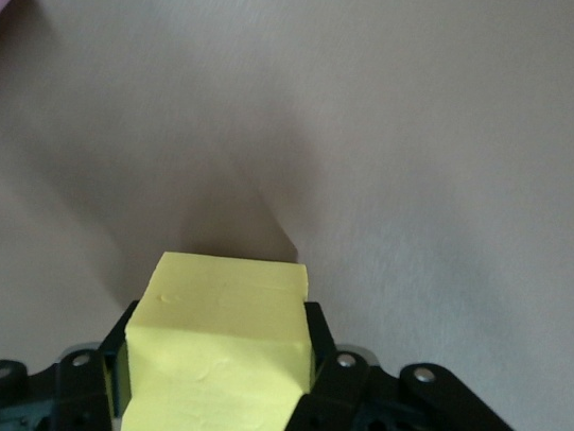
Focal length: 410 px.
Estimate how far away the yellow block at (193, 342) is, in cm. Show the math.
Real size ~ 5.8 cm
Edge pixels: (127, 340), (311, 348)
Size in the image = sqrt((311 - 127)**2 + (348 - 340)**2) = 184 px
Depth = focal length * real size / size in the image = 410 * 5.8 / 184 = 12.9 cm
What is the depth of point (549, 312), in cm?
18.7
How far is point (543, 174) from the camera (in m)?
0.174
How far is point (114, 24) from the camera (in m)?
0.170
